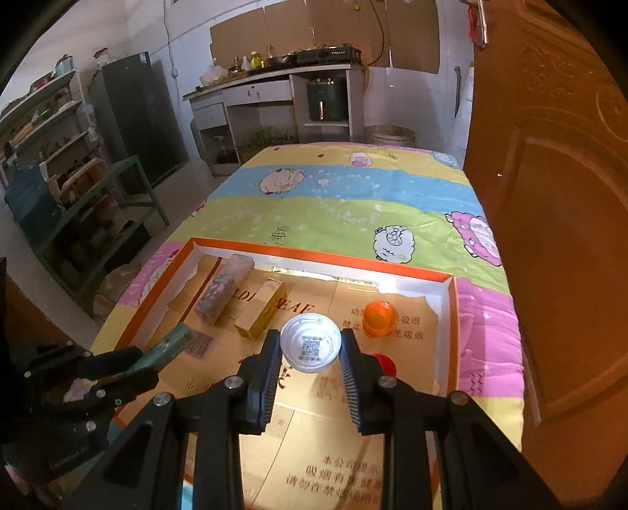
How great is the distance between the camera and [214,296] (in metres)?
0.223

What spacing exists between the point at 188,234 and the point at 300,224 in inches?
7.26

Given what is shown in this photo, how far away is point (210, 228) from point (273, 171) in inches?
7.81

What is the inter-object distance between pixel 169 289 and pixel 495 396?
1.166 feet

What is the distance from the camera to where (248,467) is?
129 mm

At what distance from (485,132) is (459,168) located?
149 mm

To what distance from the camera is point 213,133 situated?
59.15 inches

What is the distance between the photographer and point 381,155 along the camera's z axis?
0.454m

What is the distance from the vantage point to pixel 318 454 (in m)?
0.136

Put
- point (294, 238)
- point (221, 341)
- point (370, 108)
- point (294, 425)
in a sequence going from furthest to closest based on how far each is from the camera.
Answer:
point (370, 108), point (294, 238), point (221, 341), point (294, 425)

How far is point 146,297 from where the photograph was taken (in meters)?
0.219

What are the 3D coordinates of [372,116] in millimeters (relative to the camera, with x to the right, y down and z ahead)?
(437, -1145, 1437)

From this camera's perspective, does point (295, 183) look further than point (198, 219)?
Yes

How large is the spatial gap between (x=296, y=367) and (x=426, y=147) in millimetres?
1874

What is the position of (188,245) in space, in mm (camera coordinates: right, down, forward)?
(-155, -36, 272)

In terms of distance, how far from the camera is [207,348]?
8.13 inches

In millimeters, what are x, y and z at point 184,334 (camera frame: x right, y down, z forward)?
(-98, 46, 162)

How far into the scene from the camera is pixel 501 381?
0.149 m

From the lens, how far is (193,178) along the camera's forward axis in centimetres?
188.4

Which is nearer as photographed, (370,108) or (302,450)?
(302,450)

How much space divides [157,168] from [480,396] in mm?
2870

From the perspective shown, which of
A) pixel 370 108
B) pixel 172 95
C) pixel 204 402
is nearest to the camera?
pixel 204 402

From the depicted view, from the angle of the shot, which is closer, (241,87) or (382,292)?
(382,292)
